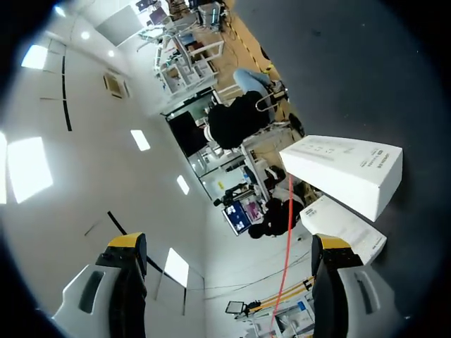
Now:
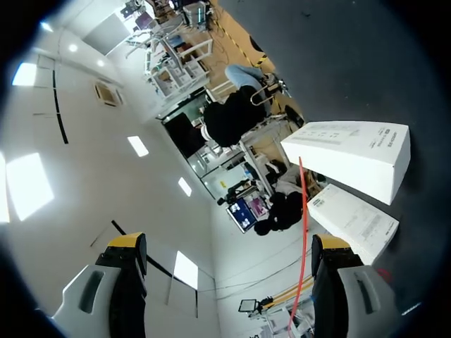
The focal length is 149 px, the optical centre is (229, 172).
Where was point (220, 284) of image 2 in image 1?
[209, 284]
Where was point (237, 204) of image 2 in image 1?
[233, 206]
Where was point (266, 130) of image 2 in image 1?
[268, 136]
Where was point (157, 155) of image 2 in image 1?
[158, 150]
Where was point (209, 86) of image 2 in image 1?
[216, 87]
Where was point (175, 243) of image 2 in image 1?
[169, 240]
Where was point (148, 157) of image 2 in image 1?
[149, 152]
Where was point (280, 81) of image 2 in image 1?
[286, 89]
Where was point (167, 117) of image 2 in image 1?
[171, 114]
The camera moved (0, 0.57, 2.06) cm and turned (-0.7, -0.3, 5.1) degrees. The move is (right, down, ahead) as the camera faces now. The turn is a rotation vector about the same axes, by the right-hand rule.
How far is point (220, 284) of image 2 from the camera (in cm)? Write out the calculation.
Same point in image 1: (209, 284)
Lens distortion: too large to triangulate
Depth by eye ≈ 247.2 cm
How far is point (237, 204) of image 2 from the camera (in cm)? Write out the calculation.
Same point in image 1: (233, 206)
Lens distortion: small
With the camera's turn undone = (233, 206) rotated by (0.7, 0.3, -5.1) degrees = (237, 204)
Parallax in x = 237 − 237 = 0 px, too small to triangulate
Depth by eye ≈ 246.2 cm
